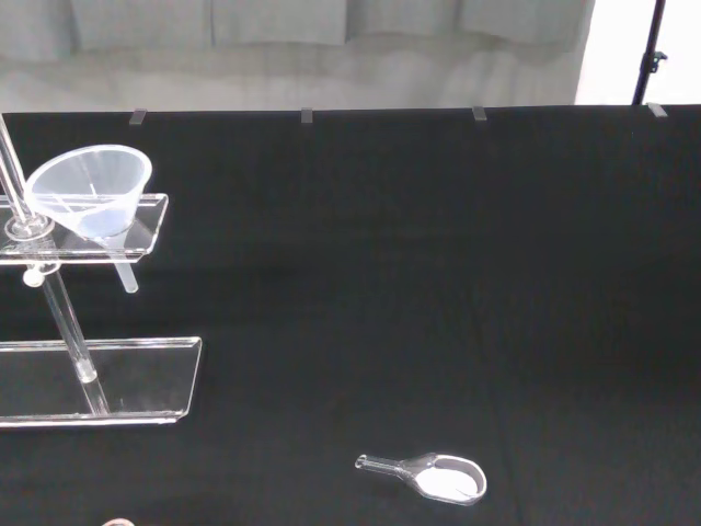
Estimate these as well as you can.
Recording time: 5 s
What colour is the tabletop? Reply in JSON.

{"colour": "black"}

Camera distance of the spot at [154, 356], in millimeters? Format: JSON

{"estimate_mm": 651}

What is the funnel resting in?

The upper shelf of a clear stand

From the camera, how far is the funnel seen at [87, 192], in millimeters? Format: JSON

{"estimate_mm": 520}

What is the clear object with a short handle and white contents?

It is a clear scoop holding a white substance.

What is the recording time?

5 seconds

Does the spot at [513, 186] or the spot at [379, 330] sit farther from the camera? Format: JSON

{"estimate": "spot at [513, 186]"}

